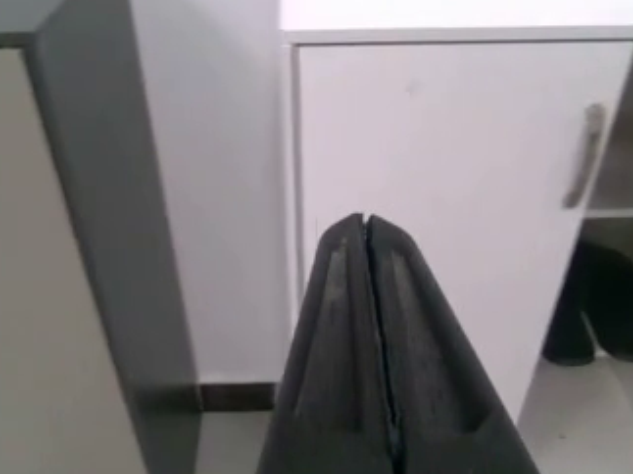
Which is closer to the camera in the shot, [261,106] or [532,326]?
[532,326]

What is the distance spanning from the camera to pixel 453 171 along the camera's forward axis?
0.502 meters

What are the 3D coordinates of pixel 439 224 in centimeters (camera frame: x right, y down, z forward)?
(9.9, -1.0, 53.2)

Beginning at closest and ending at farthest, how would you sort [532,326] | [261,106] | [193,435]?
[532,326] → [261,106] → [193,435]

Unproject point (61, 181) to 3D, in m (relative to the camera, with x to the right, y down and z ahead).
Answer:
(-0.194, -0.042, 0.493)

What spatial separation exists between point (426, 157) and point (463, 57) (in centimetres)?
7.9

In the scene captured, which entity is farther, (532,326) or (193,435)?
(193,435)

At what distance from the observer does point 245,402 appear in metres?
1.045

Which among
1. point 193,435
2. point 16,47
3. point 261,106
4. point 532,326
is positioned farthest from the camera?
point 193,435

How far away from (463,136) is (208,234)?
450 millimetres

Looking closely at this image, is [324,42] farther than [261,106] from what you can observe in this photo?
No

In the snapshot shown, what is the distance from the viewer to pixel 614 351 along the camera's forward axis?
0.721m

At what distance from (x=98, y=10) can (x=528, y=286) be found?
1.454 feet

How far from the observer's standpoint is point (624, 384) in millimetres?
906

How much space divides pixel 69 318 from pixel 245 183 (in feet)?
0.984

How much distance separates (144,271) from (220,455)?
1.376 feet

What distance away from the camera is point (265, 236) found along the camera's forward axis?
0.857 meters

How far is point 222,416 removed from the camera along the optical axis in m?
1.041

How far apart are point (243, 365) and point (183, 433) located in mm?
150

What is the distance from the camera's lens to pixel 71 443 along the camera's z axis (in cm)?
69.2

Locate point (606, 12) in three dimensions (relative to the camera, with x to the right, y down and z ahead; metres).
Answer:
(0.199, -0.154, 0.457)

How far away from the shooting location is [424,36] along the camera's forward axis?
0.436m

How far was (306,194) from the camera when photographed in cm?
50.9
